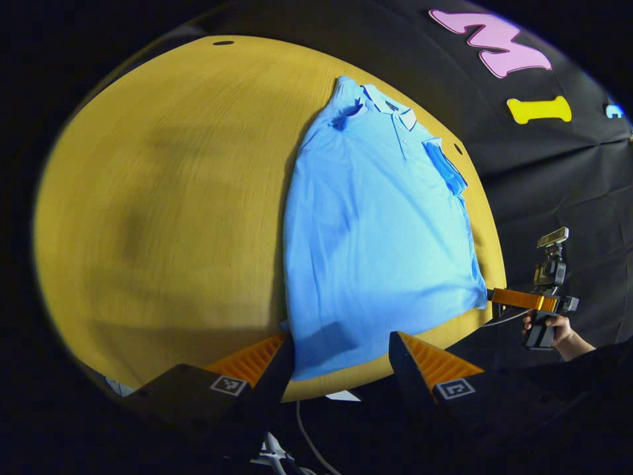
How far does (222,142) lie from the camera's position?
0.163m

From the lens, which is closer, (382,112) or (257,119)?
(257,119)

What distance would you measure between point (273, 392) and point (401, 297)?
0.567 feet

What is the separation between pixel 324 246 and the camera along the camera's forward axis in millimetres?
179

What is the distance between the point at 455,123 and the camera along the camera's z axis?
55.7 centimetres

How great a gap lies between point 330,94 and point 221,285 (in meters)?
0.349

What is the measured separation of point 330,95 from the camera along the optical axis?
0.274 metres

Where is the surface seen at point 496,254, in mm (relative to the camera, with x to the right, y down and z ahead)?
(571, 58, 494)

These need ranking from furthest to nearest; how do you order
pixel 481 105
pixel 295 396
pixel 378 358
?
1. pixel 481 105
2. pixel 378 358
3. pixel 295 396

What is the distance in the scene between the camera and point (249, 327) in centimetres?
13.5

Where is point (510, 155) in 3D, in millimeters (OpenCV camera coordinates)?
(845, -444, 575)

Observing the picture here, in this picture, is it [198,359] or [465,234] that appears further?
[465,234]

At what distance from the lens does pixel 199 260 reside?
13.3 cm

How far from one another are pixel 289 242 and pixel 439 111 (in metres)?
0.762

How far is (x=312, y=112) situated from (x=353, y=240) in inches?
7.91

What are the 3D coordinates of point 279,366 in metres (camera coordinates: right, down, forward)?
(-0.025, 0.084, 0.100)

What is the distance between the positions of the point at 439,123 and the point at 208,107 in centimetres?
76.1

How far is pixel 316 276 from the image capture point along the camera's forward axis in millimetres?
165

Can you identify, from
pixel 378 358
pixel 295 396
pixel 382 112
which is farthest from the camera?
pixel 382 112

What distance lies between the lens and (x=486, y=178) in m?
0.731

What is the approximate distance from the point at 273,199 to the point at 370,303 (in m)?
0.138

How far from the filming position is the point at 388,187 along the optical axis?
0.844 feet

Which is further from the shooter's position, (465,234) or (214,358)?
(465,234)
